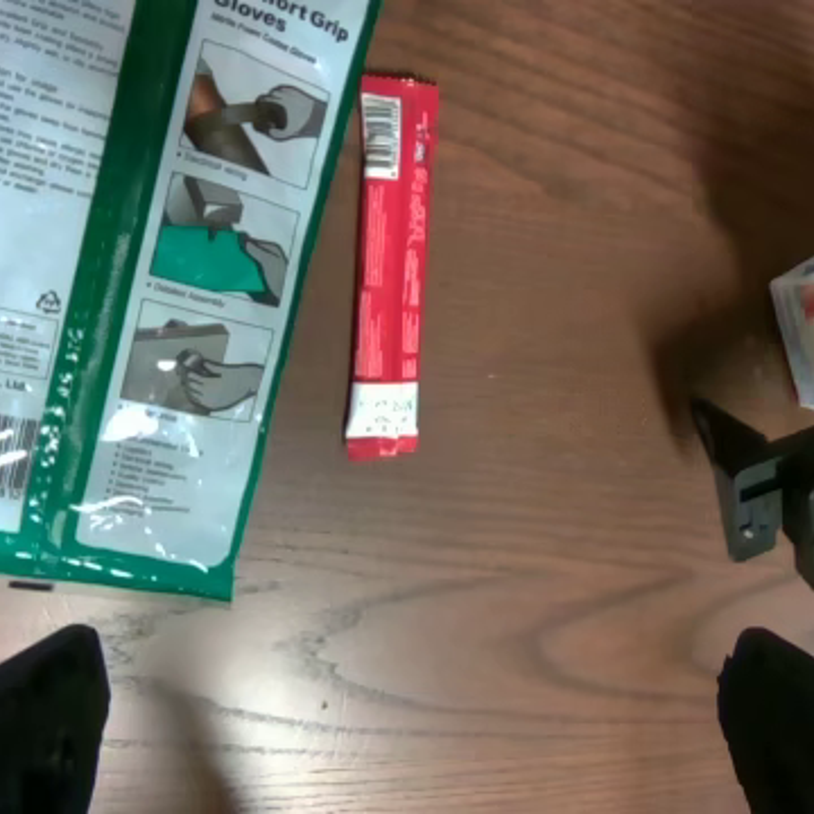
The lateral move that lines the hand up with the red stick packet at (399, 98) is 4 mm to the left.
The approach-axis offset between the TCP and the red stick packet at (399, 98) is 247 mm.
For a straight-on approach to the green packet at (109, 270), shift the end effector 108 mm to the left and 1 mm up.
To point right at the red stick packet at (399, 98), the image-frame shift for the gripper is up.
The green packet at (109, 270) has a depth from the camera of 265 mm.
